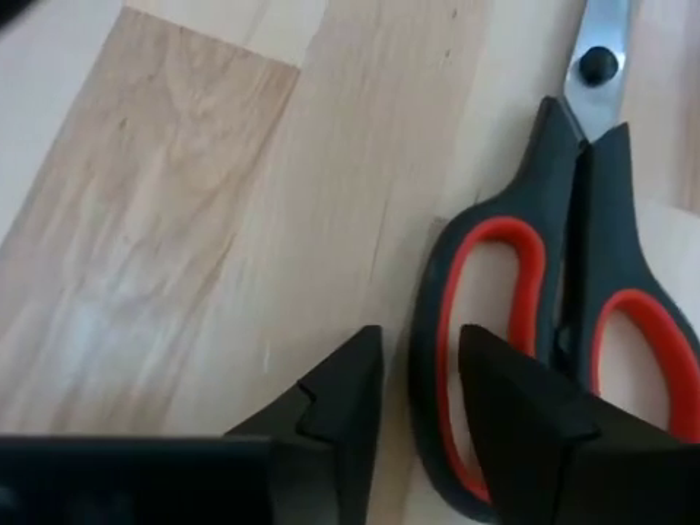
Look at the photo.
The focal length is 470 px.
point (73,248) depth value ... 89 millimetres.
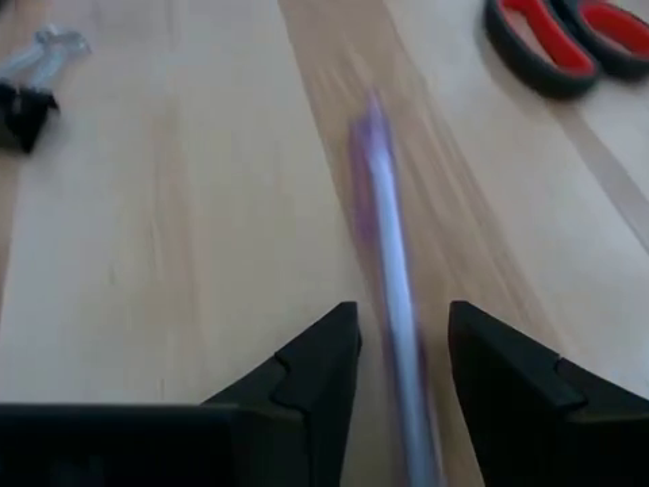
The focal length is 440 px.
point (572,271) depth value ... 116 millimetres.
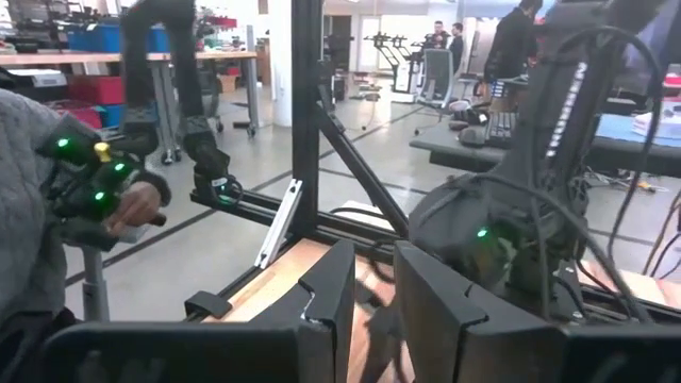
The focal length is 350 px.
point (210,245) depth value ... 2072 millimetres.
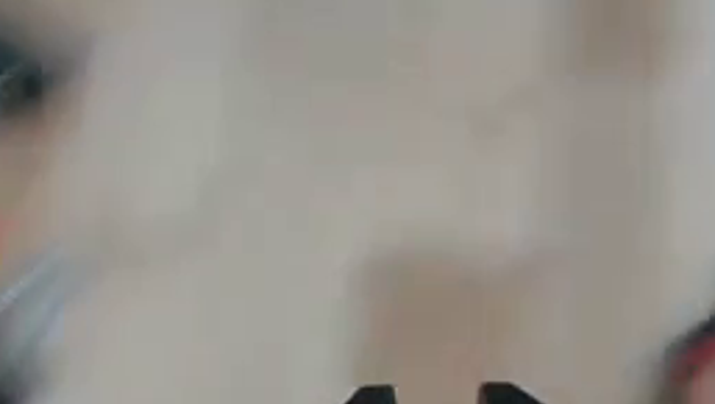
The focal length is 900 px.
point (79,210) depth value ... 247 millimetres.
